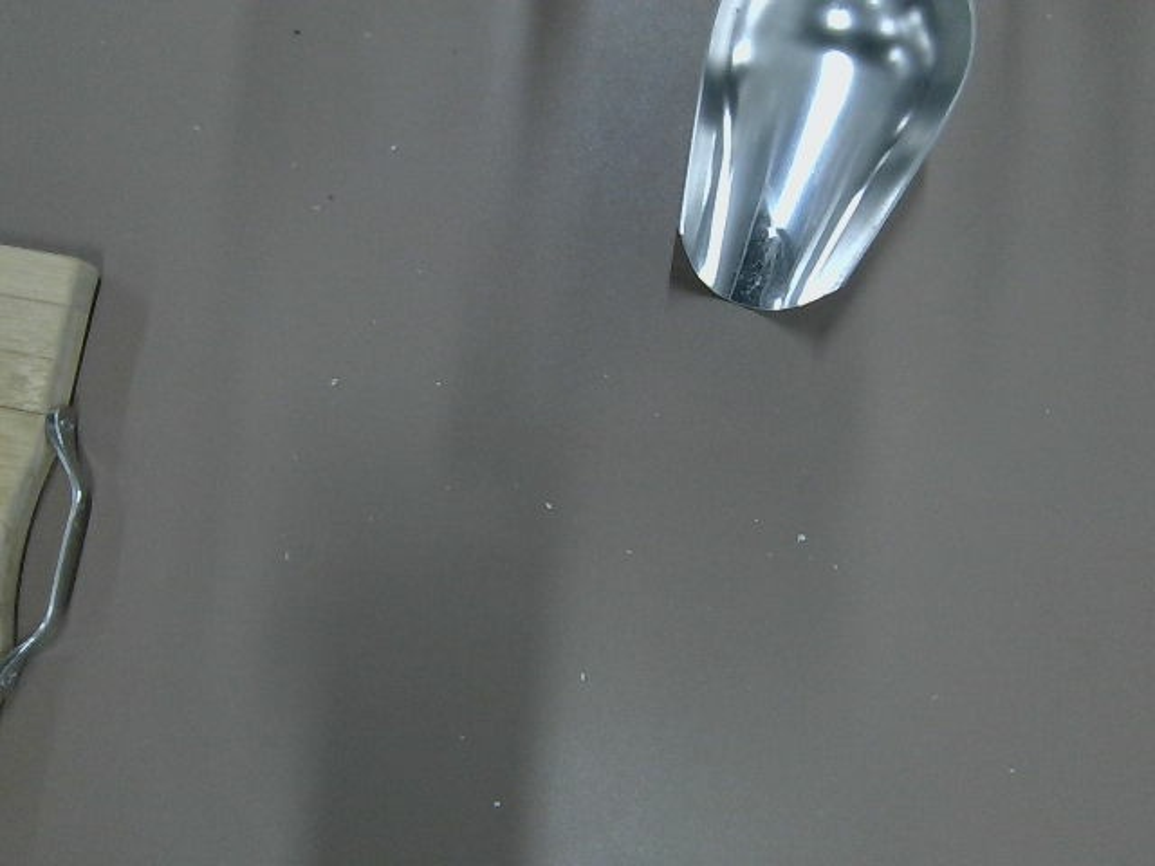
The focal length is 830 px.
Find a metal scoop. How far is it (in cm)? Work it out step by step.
Location: (827, 98)
Opposite edges: (696, 128), (920, 163)
Apparent size = √((920 - 696)² + (163 - 128)²) = 227 px
Real size ≈ 9.1 cm
Depth = focal length · real size / apparent size = 830 · 9.1 / 227 = 33.3 cm
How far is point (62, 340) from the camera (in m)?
0.340
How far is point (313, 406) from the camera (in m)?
0.350
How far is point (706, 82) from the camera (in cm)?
34.0
